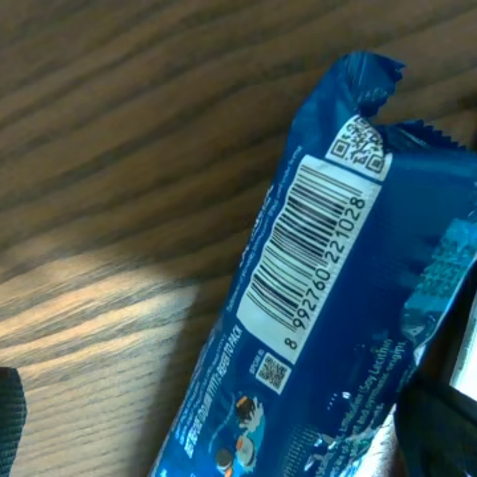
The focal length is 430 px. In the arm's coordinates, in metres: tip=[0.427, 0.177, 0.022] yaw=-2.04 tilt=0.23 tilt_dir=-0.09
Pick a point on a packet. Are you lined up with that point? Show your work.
Packet: pixel (380, 213)
Going straight down, the gripper lands at: (203, 378)
Error right in the picture ≈ 0.032 m
Error up in the picture ≈ 0.042 m
Picture right, in the arm's axes = (cos(yaw), sin(yaw)) = (cos(-2.04), sin(-2.04)) = (-0.452, -0.892)
Picture up, in the arm's axes = (-sin(yaw), cos(yaw)) = (0.892, -0.452)
Move = error right · picture right + error up · picture up = 0.032 · (-0.452, -0.892) + 0.042 · (0.892, -0.452) = (0.023, -0.048) m
Goal = tip + move = (0.427, 0.177) + (0.023, -0.048) = (0.450, 0.129) m
Length of the move = √(0.023² + (-0.048)²) = 0.053 m
Lined up (within 0.02 m)? 0.053 ≥ 0.02, so no
